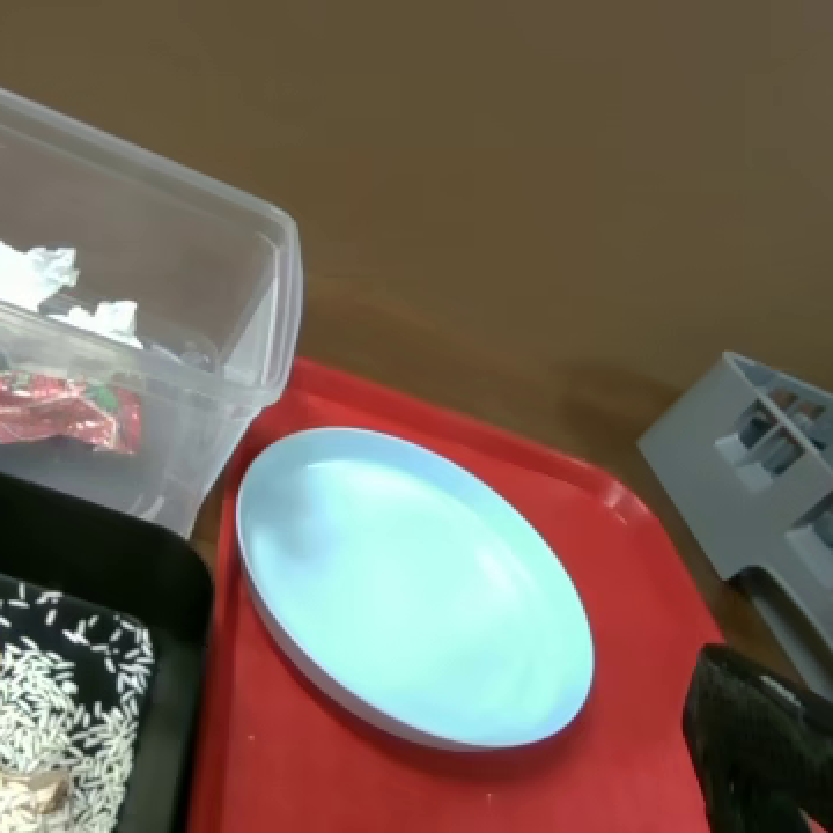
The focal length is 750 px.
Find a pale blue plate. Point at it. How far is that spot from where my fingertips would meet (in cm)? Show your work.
Where the fingertips would meet: at (319, 684), depth ≈ 9.5 cm
Pale blue plate: at (415, 598), depth ≈ 36.2 cm
Ahead = object depth - fingertip depth = 36.2 - 9.5 = 26.7 cm
Right of the fingertips ≈ 4.4 cm
Down from the fingertips ≈ 5.2 cm
Straight-line distance = √(ahead² + right² + down²) = √(26.7² + 4.4² + 5.2²) = 27.6 cm
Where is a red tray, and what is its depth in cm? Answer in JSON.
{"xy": [304, 771], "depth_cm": 26.8}
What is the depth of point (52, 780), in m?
0.227
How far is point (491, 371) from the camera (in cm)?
62.2
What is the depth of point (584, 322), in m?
0.648
